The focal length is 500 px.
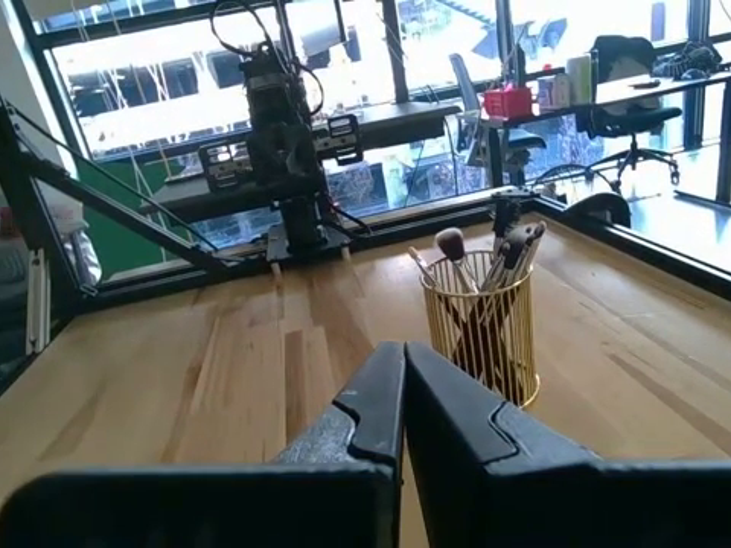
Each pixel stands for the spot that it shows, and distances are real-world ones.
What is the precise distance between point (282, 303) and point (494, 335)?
1.130 ft

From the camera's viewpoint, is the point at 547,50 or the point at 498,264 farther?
the point at 547,50

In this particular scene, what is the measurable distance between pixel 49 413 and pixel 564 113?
282.9cm

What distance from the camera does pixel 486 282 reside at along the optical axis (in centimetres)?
33.7

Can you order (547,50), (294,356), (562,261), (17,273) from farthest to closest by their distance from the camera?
(547,50), (17,273), (562,261), (294,356)

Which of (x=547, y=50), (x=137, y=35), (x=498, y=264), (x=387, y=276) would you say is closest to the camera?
(x=498, y=264)

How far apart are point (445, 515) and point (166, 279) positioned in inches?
29.47

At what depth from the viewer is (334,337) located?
1.693 ft

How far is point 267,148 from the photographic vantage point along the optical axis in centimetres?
54.8

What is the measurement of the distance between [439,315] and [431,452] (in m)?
0.274

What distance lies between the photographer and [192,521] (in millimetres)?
34

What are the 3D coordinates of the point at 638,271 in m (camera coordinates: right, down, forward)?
(0.292, -0.002, 0.525)

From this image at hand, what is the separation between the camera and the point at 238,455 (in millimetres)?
367

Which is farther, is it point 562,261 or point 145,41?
point 145,41

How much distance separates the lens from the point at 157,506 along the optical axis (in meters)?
0.034

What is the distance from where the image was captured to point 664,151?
3.770 metres

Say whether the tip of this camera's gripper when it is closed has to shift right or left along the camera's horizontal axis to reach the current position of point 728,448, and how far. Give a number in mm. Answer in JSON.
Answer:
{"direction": "right", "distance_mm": 207}

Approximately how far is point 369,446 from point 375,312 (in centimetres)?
49.2

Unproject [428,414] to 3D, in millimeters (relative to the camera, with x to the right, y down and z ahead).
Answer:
(10, 23, 80)

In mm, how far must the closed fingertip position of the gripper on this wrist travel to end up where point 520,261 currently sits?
236

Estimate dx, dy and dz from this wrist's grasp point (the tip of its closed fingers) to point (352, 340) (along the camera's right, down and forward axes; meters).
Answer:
(-0.023, 0.048, 0.393)

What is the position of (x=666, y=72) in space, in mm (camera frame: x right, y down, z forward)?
(1877, -1260, 3065)

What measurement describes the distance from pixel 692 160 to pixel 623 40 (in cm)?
122.5

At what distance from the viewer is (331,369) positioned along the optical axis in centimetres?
45.9

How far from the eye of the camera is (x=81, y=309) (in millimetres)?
723

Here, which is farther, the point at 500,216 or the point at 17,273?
the point at 17,273

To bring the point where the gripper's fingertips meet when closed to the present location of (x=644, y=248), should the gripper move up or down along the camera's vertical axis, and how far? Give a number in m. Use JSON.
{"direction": "up", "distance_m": 0.047}
